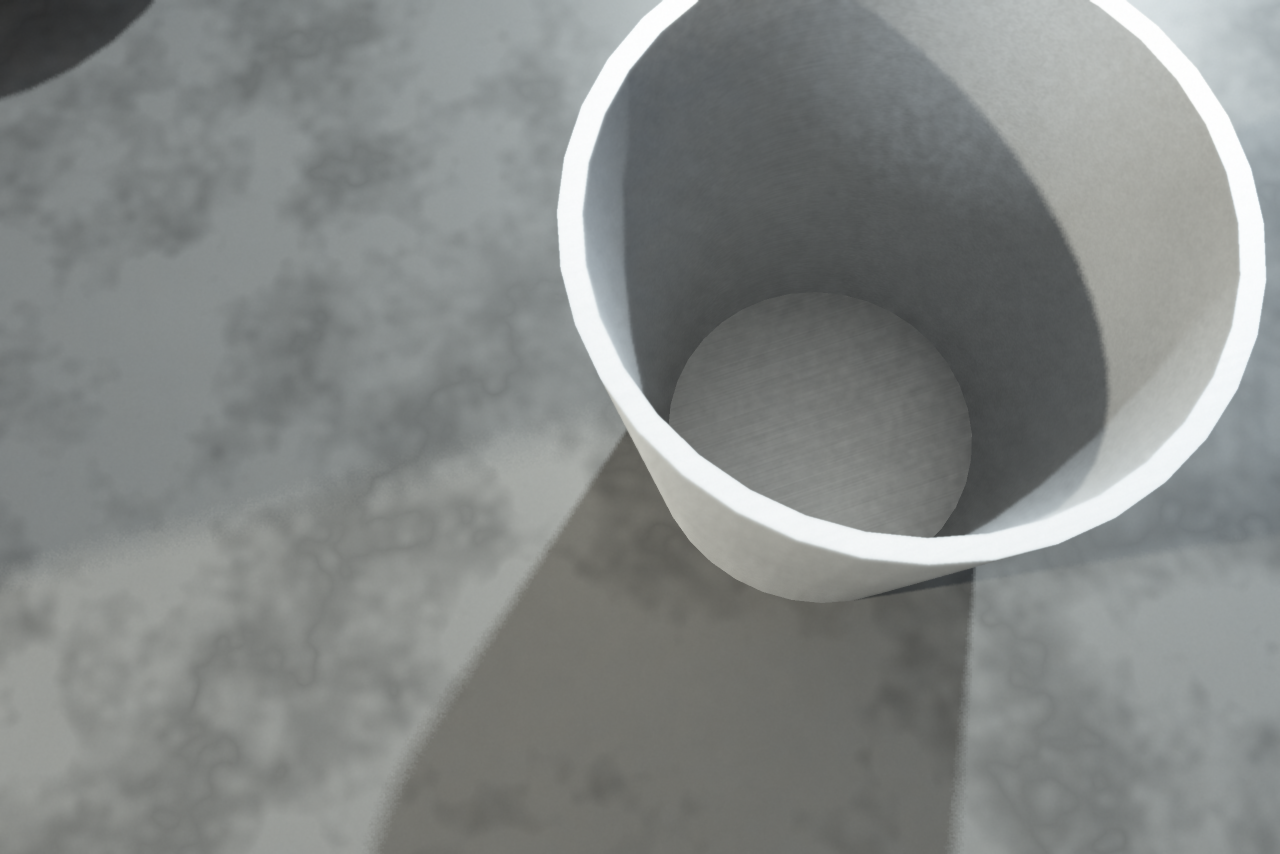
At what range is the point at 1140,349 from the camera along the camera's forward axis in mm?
193

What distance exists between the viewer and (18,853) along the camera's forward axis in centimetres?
23.3

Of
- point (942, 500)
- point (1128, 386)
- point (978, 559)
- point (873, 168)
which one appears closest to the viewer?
point (978, 559)

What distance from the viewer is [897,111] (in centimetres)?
21.5

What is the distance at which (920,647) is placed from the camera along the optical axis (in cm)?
24.5

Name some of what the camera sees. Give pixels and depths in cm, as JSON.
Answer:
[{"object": "cup", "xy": [906, 275], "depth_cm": 24.9}]

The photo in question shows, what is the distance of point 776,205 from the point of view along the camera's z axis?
0.23 m

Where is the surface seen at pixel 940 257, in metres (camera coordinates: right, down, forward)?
(0.051, -0.029, 0.240)

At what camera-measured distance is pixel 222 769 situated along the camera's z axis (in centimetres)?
23.7

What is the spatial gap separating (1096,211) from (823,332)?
0.216ft

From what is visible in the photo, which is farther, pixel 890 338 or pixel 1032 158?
pixel 890 338

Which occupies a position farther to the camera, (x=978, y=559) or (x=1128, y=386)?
(x=1128, y=386)

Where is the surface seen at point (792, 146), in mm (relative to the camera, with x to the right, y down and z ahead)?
(24, -44, 221)

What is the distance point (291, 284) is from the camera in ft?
0.87

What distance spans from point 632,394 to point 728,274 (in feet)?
0.28

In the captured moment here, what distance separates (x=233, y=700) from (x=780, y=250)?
122mm

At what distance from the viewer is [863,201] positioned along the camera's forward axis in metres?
0.23

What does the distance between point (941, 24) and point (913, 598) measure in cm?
10.0
